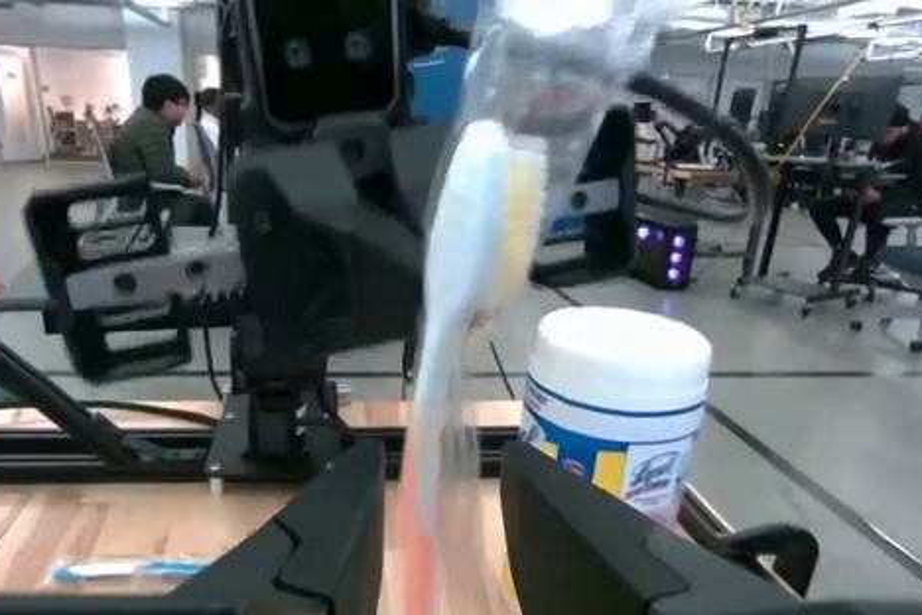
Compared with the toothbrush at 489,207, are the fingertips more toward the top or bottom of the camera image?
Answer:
bottom
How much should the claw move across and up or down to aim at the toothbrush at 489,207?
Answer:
right: 0.6 centimeters and up: 4.2 centimeters
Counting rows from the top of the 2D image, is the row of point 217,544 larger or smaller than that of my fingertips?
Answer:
larger
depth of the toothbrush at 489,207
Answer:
9.9 centimeters
